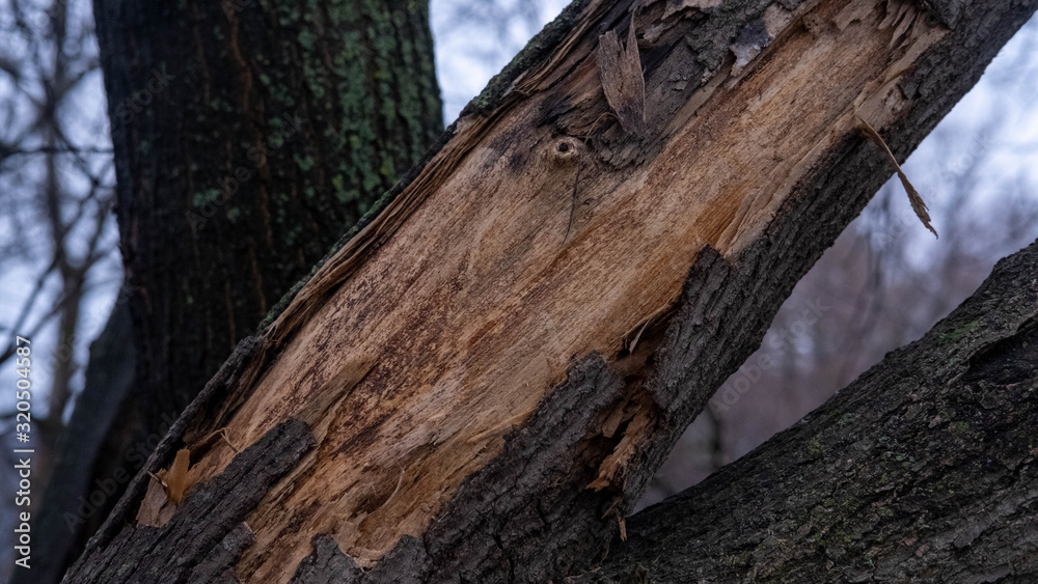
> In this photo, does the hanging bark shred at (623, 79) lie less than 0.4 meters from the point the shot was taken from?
Nope.
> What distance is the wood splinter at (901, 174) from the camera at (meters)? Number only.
0.587
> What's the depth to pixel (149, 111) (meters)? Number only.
0.833
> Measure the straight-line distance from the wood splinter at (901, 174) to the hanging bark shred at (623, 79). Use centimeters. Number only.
22.7
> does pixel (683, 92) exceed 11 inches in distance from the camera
Yep.
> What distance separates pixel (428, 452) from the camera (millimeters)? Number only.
541
